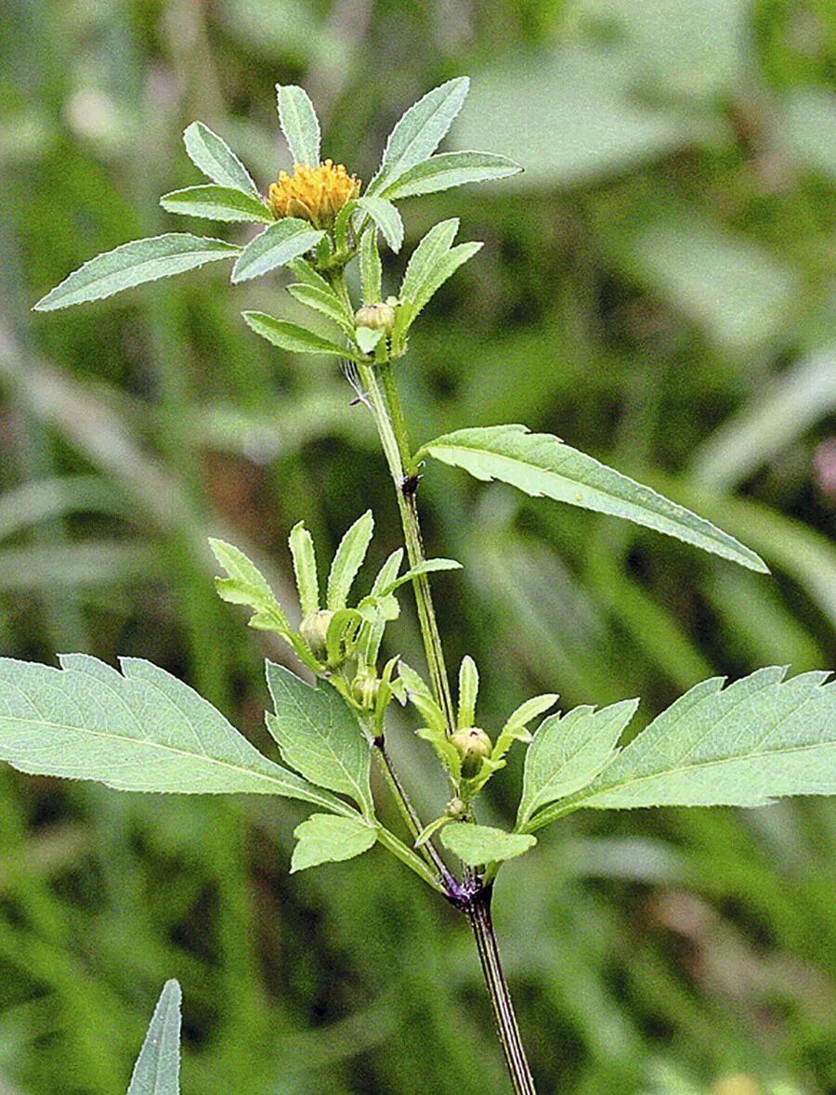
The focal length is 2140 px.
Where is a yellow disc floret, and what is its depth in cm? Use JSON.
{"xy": [313, 193], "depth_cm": 29.1}
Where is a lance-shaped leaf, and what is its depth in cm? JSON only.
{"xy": [578, 485], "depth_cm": 28.9}
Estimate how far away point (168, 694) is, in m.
0.294
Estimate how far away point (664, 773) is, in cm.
29.4
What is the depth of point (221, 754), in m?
0.294
